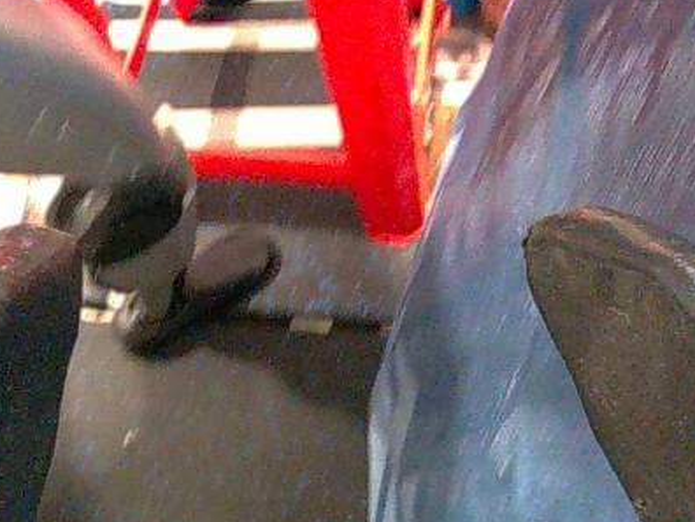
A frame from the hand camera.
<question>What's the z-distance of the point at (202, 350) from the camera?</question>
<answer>77.1 cm.</answer>
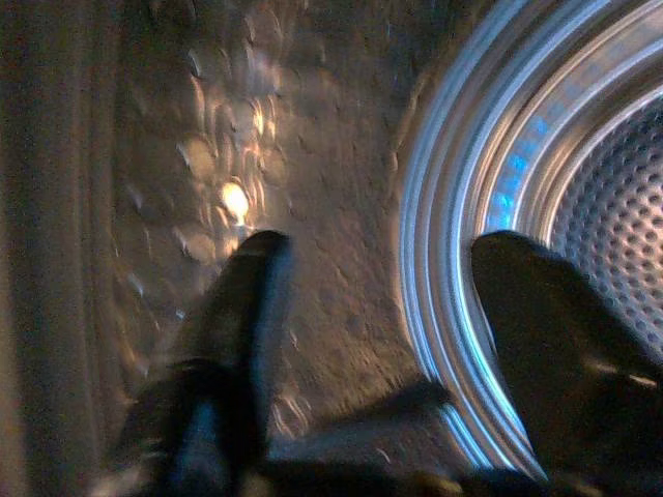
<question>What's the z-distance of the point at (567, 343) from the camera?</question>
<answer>6.4 cm.</answer>
